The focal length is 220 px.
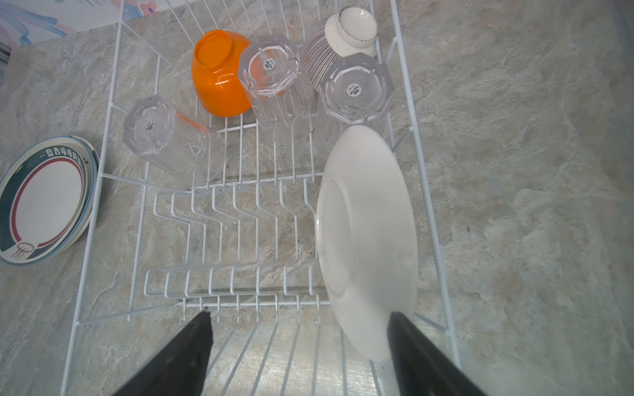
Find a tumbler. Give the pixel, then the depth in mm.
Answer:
[271, 79], 225 mm

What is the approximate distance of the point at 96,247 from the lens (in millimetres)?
365

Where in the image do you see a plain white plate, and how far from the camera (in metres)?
(367, 240), 0.145 metres

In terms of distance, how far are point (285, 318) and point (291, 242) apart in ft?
0.29

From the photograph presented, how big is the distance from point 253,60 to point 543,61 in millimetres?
360

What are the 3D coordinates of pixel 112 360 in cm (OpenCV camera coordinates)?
(-27.0, 22.0, 32.0)

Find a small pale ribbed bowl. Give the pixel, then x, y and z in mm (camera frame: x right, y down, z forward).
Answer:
(346, 34), at (52, -171, 247)

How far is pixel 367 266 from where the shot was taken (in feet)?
0.47

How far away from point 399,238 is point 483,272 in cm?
20.3

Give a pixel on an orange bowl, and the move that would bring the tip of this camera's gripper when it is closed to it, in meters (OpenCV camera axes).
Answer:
(220,75), offset (-0.104, -0.202, 0.197)

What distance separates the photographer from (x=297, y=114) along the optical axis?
0.26 m

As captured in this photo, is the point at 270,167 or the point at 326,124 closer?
the point at 326,124

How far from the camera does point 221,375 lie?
0.28m

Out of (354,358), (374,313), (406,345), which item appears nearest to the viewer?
(406,345)

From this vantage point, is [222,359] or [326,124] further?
[222,359]

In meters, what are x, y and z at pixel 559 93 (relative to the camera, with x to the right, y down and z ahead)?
(0.314, -0.118, 0.269)

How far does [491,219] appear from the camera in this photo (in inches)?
10.12

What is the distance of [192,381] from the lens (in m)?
0.08

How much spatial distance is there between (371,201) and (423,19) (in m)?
0.34

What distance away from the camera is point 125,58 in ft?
1.46

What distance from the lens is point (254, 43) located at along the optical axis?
0.24 metres
